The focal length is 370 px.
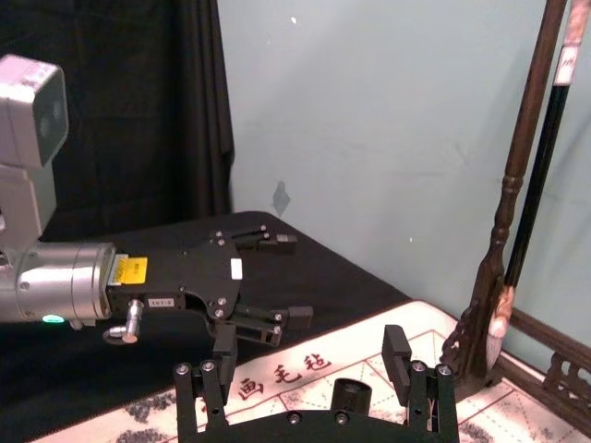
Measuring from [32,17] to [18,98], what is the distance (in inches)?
28.29

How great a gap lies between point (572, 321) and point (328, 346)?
0.24 meters

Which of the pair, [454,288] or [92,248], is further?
[454,288]

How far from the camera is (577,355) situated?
241 millimetres

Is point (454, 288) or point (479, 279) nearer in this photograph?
point (479, 279)

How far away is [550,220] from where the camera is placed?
34.3cm

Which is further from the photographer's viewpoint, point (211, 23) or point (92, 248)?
point (211, 23)

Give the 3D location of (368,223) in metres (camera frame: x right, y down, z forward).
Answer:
(0.117, 0.003, 0.562)

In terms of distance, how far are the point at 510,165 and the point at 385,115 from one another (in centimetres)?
26.0

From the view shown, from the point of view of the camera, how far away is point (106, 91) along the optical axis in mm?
800

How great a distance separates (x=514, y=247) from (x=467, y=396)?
162mm

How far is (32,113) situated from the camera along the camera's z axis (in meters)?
0.18

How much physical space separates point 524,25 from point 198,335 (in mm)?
457

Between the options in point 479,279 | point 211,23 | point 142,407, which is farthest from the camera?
point 211,23

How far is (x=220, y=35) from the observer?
851 millimetres

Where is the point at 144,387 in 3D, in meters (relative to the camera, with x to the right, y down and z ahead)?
(-0.140, 0.156, 0.341)

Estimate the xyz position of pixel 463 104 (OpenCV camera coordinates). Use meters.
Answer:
(0.188, -0.130, 0.400)

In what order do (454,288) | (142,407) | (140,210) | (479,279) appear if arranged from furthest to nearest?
(140,210)
(454,288)
(142,407)
(479,279)

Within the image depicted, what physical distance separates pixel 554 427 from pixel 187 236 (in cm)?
59.8

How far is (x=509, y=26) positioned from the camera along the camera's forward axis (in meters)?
0.35

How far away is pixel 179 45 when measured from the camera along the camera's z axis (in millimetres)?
840

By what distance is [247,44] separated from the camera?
0.77 m

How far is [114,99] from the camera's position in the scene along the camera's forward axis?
0.81 m
